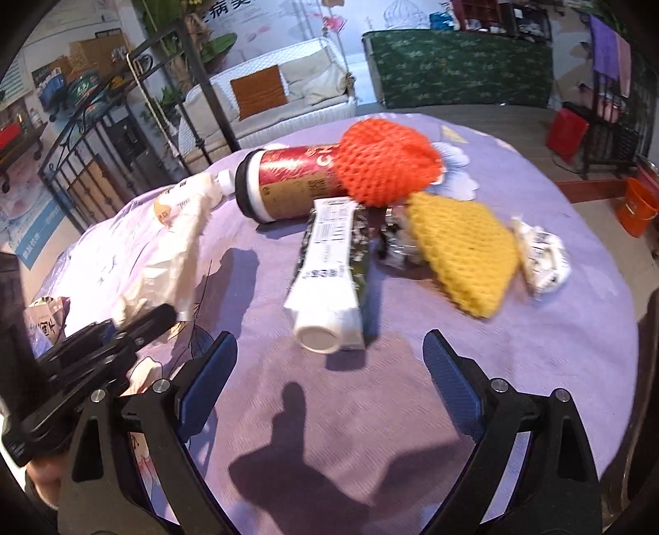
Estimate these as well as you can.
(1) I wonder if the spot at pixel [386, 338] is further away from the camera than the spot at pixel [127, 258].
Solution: No
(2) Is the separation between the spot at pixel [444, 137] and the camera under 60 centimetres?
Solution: Yes
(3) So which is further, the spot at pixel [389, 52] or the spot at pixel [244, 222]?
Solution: The spot at pixel [389, 52]
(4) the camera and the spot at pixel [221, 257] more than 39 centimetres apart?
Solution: No
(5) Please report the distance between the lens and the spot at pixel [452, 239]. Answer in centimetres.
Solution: 15 centimetres
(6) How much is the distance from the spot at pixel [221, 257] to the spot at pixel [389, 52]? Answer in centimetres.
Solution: 217 centimetres
